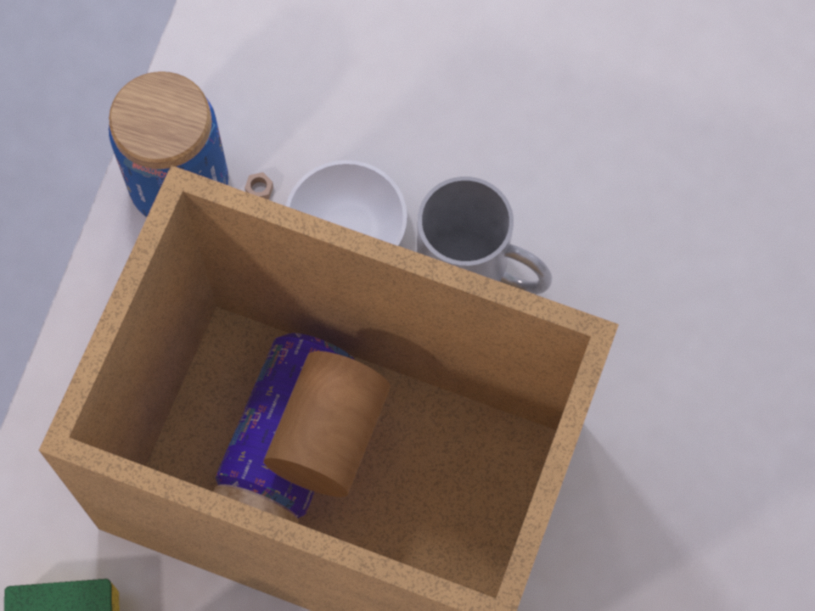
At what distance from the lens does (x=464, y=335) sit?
3.740 ft

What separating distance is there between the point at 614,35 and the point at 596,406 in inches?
12.23

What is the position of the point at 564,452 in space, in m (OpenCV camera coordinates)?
(0.094, 0.088, 1.029)

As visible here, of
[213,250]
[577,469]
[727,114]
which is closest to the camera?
[213,250]

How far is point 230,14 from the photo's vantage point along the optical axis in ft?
4.516

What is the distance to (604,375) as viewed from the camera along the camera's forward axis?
1.276 m

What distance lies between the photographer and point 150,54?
7.470ft

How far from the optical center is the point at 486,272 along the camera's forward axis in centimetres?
122.5

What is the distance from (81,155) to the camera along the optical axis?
2.226 m

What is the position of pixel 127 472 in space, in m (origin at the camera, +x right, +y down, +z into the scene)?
(-0.167, 0.099, 1.023)

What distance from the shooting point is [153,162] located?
120.6cm

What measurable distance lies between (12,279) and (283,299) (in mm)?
1042

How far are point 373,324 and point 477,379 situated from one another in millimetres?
88

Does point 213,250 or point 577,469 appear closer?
point 213,250

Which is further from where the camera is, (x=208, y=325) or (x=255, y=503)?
(x=208, y=325)

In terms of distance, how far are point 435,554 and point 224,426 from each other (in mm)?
181

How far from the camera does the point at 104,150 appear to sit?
7.313 feet
